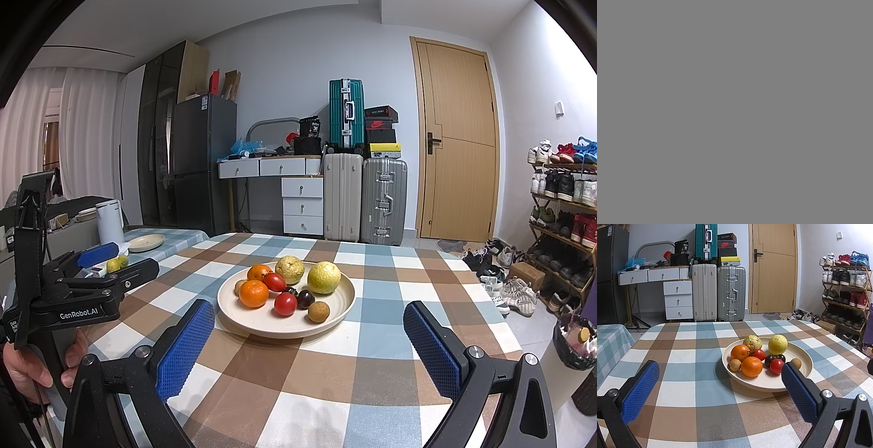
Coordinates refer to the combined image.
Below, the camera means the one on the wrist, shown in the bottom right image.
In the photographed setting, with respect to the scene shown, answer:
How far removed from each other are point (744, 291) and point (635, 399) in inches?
70.67

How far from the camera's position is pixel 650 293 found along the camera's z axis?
1.865m

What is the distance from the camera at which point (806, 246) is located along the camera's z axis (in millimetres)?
2000

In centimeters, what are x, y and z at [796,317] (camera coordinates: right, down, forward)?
(90.3, -24.7, 201.9)

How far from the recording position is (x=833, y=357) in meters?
0.342

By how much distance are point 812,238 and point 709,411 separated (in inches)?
106.47

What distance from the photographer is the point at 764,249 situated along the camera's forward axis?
2.063m

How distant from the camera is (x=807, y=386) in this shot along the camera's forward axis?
0.272ft

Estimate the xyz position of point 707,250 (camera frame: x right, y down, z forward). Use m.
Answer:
(-0.308, -1.009, 1.507)

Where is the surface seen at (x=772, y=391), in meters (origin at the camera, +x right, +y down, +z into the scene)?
(0.062, 0.092, 0.224)

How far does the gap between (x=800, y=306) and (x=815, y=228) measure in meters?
1.454

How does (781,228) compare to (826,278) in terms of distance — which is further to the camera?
(781,228)

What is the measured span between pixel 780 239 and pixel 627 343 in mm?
2601

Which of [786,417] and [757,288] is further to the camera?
[757,288]

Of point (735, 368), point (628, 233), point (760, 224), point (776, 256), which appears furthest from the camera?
point (776, 256)

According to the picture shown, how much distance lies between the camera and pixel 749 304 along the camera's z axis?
2394mm

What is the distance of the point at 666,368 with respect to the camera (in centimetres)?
28.7

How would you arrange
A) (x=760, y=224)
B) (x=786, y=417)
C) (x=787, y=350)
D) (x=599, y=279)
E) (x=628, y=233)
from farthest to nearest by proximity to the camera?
1. (x=760, y=224)
2. (x=628, y=233)
3. (x=599, y=279)
4. (x=787, y=350)
5. (x=786, y=417)

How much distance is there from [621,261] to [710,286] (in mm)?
1358

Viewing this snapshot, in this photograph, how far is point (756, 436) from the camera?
0.533ft

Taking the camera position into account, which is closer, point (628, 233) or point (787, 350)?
point (787, 350)

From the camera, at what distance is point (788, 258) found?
7.248 feet

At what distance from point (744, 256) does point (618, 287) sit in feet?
6.345
